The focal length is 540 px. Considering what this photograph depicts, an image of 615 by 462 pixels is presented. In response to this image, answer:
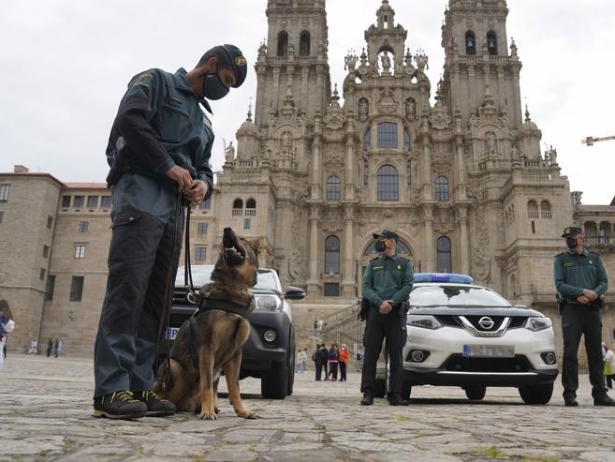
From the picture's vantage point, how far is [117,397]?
3451 millimetres

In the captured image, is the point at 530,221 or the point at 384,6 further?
the point at 384,6

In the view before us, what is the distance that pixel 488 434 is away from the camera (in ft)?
10.5

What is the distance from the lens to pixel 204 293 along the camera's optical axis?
401 cm

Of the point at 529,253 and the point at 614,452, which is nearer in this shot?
the point at 614,452

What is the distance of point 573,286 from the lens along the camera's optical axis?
7.17 m

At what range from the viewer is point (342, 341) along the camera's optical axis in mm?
29405

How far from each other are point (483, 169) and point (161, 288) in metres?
40.2

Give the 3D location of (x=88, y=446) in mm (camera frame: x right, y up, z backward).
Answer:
(-944, -928, -2317)

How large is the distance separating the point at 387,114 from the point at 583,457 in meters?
42.4

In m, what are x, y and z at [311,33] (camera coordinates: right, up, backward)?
(0.32, 17.12, -47.12)

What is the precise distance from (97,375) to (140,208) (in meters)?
1.18

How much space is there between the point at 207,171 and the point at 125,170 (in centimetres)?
78

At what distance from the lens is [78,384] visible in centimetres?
898

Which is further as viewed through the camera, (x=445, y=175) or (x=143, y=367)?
(x=445, y=175)

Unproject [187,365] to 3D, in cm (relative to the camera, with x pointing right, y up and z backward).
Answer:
(-92, -103, -413)

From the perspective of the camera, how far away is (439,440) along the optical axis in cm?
285

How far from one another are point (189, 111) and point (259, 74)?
4324 centimetres

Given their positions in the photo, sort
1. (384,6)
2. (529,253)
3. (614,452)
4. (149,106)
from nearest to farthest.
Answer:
(614,452) → (149,106) → (529,253) → (384,6)

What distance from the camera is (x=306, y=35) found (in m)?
47.8

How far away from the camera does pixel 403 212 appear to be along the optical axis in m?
42.0

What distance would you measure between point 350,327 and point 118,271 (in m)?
26.6

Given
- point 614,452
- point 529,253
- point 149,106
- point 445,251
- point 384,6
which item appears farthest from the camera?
point 384,6
